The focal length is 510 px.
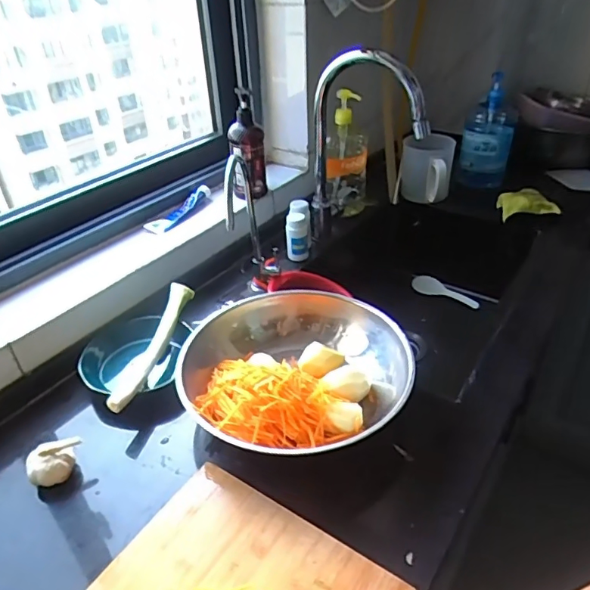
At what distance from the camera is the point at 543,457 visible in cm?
129.3

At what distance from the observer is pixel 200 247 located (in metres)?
0.958

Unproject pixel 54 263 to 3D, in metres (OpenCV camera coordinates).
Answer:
(-0.422, -0.055, 0.885)

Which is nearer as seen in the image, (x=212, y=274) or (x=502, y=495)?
(x=212, y=274)

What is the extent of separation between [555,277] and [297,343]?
0.647 metres

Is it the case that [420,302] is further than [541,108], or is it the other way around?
[541,108]

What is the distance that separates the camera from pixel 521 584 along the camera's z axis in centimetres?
125.5

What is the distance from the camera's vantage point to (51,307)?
792 mm

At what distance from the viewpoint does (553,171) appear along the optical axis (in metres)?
1.340

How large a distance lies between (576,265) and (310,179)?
616 millimetres

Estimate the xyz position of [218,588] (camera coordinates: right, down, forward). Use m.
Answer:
(-0.073, 0.283, 0.487)

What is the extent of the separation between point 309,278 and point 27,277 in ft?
1.614

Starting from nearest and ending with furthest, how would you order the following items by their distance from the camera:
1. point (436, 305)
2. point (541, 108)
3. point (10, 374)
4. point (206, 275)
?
point (10, 374) → point (206, 275) → point (436, 305) → point (541, 108)

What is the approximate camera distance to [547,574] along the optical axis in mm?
1255

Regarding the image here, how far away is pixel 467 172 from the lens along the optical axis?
1280 mm

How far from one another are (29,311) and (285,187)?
0.607m

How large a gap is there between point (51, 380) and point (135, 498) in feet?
0.844

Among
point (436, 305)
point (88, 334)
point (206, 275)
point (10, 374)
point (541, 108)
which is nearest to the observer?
point (10, 374)

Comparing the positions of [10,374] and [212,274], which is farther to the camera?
[212,274]

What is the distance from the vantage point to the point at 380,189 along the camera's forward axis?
1257mm

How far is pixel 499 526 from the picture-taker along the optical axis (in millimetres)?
1287

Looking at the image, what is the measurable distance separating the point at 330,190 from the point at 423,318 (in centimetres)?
36.7

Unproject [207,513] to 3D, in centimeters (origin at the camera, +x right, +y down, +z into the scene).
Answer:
(-9.5, 23.9, 55.2)
